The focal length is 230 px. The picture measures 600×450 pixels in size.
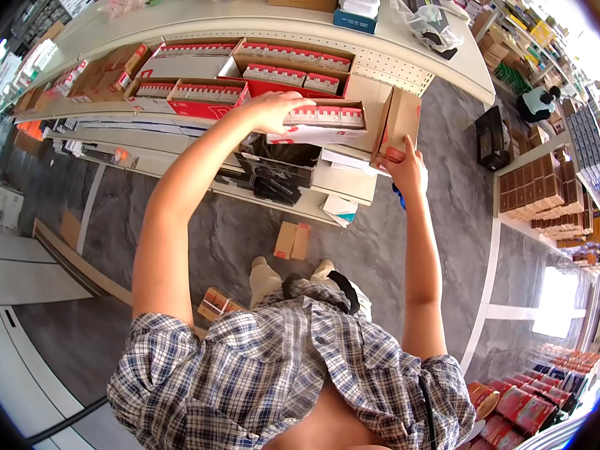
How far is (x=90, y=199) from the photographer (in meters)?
1.486

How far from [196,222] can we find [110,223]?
1.024 metres

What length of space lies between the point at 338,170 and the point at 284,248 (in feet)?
2.081

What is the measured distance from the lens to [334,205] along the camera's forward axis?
134.6 centimetres

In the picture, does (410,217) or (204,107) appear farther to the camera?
(204,107)

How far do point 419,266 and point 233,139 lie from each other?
1.309ft

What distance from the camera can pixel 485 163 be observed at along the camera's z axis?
1.589m

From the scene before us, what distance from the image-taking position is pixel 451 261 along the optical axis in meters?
1.500

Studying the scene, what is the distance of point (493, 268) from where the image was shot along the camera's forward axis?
1.528m

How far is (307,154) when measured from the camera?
92.4cm

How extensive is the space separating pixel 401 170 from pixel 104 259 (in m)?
2.206

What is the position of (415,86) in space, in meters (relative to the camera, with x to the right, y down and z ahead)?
(0.359, -0.420, 0.546)

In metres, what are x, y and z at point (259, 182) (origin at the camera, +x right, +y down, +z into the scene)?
(-0.232, -0.242, 1.282)

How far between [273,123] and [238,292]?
125.2 centimetres

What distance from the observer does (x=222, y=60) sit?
0.496 metres

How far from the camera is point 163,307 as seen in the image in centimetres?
21.2

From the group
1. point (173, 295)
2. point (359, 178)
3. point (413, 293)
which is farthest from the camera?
point (359, 178)

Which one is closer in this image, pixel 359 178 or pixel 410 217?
pixel 410 217

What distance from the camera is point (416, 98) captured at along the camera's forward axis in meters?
0.476

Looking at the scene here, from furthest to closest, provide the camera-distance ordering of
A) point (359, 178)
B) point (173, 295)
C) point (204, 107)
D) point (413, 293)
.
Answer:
point (359, 178) → point (204, 107) → point (413, 293) → point (173, 295)

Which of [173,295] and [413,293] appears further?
[413,293]

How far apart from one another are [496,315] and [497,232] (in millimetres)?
836

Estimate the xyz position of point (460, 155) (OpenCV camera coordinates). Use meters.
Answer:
(1.446, -0.610, 1.631)
